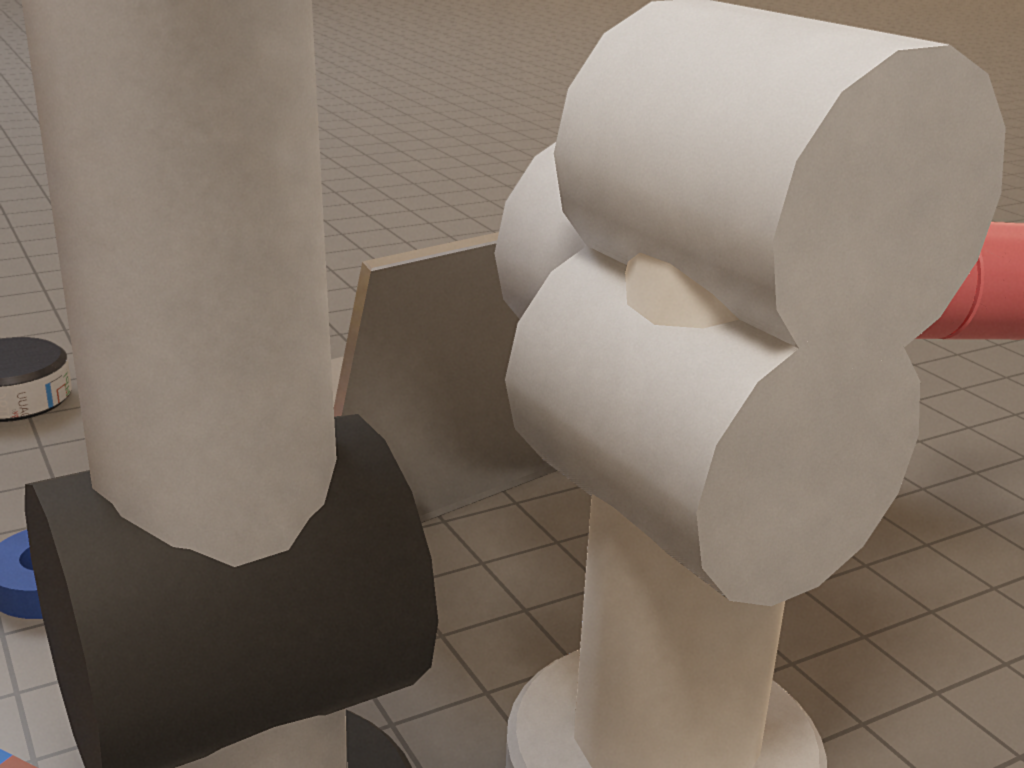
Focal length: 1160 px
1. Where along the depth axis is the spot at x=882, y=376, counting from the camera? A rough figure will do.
0.41 metres
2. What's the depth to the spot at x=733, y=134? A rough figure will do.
0.37 metres
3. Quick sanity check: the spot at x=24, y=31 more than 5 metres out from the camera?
no
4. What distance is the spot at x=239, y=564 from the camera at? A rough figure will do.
0.38 metres
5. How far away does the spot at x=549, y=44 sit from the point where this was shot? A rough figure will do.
2.51 metres
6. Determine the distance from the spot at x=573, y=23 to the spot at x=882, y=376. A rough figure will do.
2.56 metres
